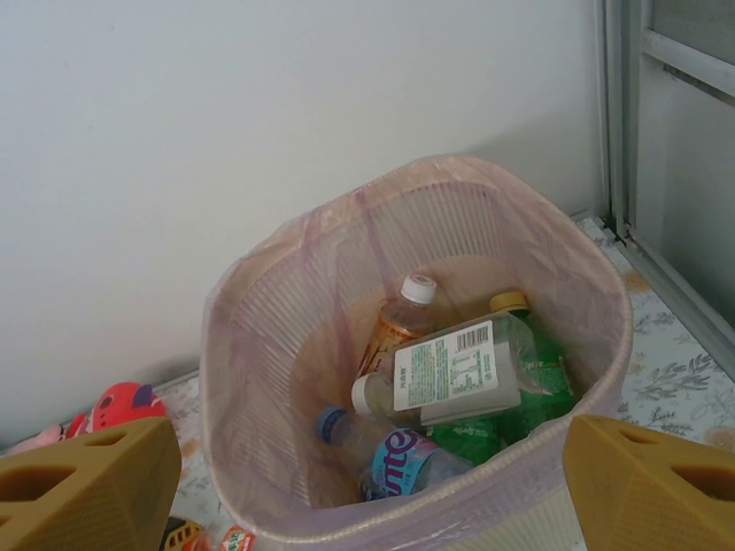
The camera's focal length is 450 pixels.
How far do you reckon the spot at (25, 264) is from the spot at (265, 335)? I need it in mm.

They're about 472 millimetres apart.

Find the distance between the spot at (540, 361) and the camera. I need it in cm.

The depth is 34 centimetres.

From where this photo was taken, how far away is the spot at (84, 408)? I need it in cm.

The spot at (84, 408) sits about 84 centimetres away.

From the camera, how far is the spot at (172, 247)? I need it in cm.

The spot at (172, 247) sits about 64 centimetres away.

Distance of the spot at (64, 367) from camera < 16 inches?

no

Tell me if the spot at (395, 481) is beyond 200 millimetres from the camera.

yes

